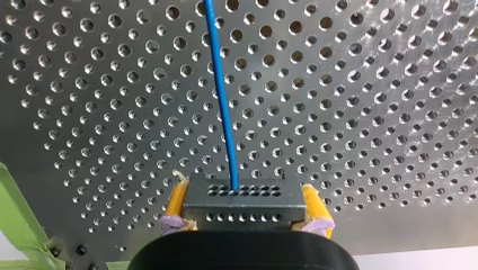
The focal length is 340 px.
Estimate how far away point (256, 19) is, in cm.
22.7
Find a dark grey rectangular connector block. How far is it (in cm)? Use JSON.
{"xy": [263, 206], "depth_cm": 11.4}
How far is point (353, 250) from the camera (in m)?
0.35
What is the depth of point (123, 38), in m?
0.24
